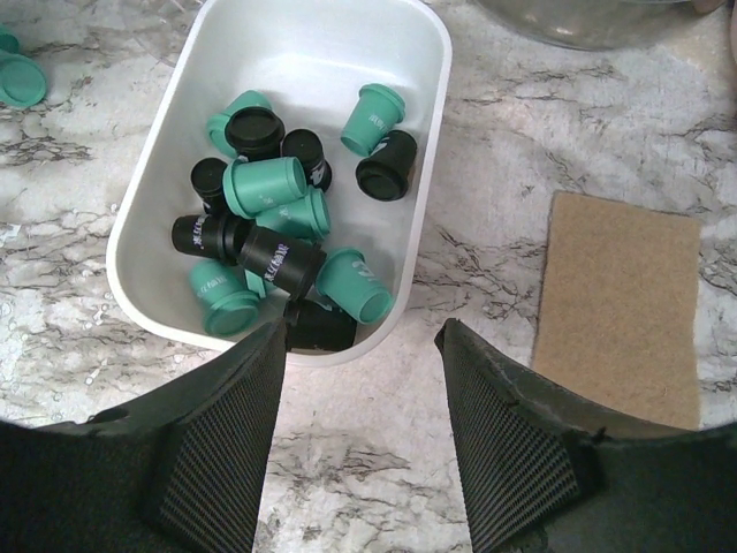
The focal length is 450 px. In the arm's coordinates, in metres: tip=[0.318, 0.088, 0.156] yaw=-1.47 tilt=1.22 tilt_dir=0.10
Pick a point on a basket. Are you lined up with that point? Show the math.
Basket: at (312, 59)
Where the gripper would land if lowered straight down: (363, 385)
Offset right in the image ≈ -0.041 m
Offset up in the image ≈ 0.243 m
Image right, in the arm's axes = (cos(yaw), sin(yaw)) = (cos(-1.47), sin(-1.47)) = (0.101, -0.995)
Image up, in the arm's axes = (-sin(yaw), cos(yaw)) = (0.995, 0.101)
Move = offset right × image right + offset up × image up = -0.041 × (0.101, -0.995) + 0.243 × (0.995, 0.101) = (0.238, 0.065) m
Target = tip + move = (0.318, 0.088) + (0.238, 0.065) = (0.556, 0.153) m
Length of the move = √(0.238² + 0.065²) = 0.247 m
Lined up (within 0.02 m)? 0.247 ≥ 0.02, so no
